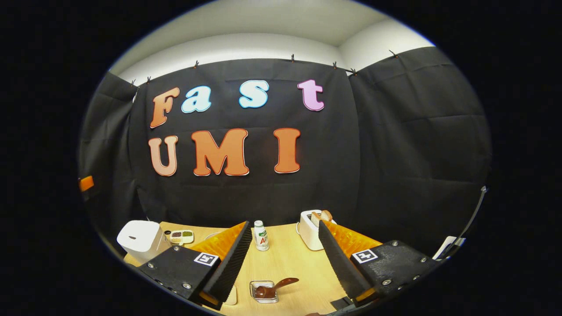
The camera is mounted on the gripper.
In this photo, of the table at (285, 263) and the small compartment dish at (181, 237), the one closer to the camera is the table.
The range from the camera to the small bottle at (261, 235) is 53.0 centimeters.
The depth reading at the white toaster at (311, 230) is 52.3 centimeters.
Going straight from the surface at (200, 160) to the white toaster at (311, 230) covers 75.8 centimeters.
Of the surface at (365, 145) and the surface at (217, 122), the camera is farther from the surface at (365, 145).
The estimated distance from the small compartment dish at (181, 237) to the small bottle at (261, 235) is 52.8 centimeters.
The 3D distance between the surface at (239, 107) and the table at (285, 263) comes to 99.4 centimeters.
